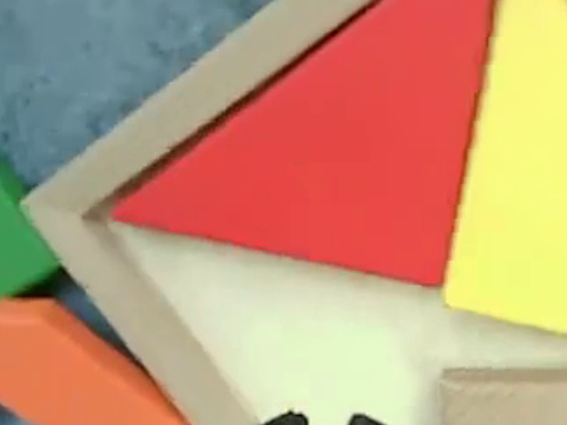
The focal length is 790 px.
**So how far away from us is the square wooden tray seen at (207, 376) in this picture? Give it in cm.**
The square wooden tray seen at (207, 376) sits about 16.9 cm away.

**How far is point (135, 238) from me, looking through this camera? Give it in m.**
Approximately 0.169 m.

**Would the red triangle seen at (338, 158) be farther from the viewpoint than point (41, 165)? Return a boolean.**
False

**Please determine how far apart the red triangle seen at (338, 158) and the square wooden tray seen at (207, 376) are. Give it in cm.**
5.6 cm

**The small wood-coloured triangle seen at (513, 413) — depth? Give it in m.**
Roughly 0.150 m from the viewpoint.

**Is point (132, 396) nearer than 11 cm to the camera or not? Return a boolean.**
False

